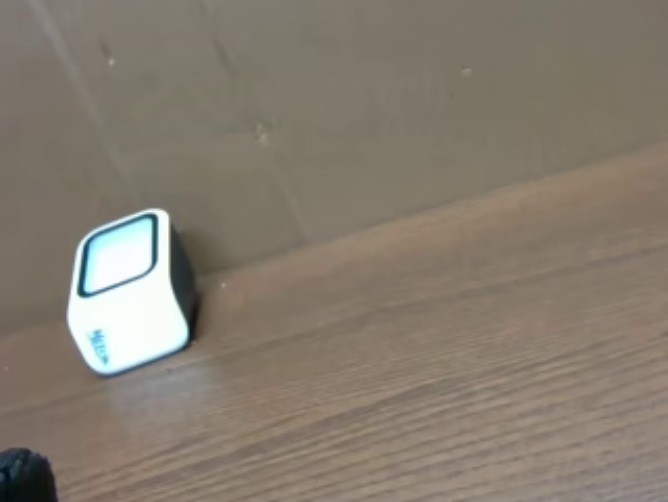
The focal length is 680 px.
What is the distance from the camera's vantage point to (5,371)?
0.666m

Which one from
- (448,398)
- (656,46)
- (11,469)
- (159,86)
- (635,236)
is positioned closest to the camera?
(11,469)

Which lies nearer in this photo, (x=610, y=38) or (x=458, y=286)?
(x=458, y=286)

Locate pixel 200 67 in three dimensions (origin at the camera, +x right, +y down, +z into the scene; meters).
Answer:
(-0.117, -0.163, 0.605)

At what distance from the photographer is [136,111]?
0.632m

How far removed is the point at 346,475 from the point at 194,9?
0.410 meters

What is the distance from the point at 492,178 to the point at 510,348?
0.792ft

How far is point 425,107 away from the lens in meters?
0.593

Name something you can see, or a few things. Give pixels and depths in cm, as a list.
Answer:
- brown cardboard wall (448, 34): 56.2 cm

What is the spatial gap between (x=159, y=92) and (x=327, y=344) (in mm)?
289

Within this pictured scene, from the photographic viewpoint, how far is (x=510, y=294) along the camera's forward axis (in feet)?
1.520

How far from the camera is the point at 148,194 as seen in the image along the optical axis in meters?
0.671

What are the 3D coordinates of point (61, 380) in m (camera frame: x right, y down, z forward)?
(-0.237, 0.112, 0.607)

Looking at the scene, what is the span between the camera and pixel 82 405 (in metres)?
0.550

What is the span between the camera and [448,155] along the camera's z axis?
24.04 inches

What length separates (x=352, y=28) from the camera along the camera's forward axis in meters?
0.570

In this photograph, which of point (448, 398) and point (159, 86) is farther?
point (159, 86)

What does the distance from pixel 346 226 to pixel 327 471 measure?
0.315m
